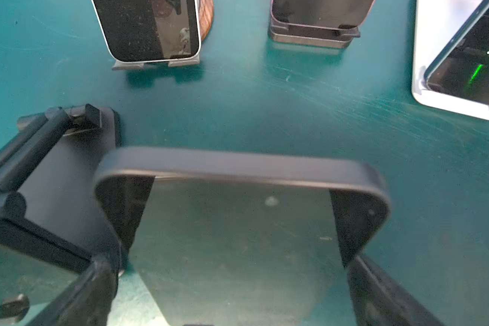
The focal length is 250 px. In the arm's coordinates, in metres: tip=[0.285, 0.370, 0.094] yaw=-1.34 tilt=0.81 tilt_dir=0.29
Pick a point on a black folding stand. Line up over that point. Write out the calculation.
Black folding stand: pixel (67, 160)
Spot straight below the gripper: (231, 259)
Offset right in the image ~ -0.125 m
Offset up in the image ~ 0.063 m
Image right, in the arm's axes = (cos(yaw), sin(yaw)) = (cos(-1.34), sin(-1.34)) = (0.229, -0.973)
Image up, in the arm's axes = (-sin(yaw), cos(yaw)) = (0.973, 0.229)
Move = offset right * image right + offset up * image up = -0.125 * (0.229, -0.973) + 0.063 * (0.973, 0.229) = (0.033, 0.136) m
Target = tip + move = (0.285, 0.370) + (0.033, 0.136) = (0.318, 0.506) m
Distance to move = sqrt(0.033**2 + 0.136**2) = 0.140 m
Lined up already (within 0.02 m)? 0.140 >= 0.02, so no
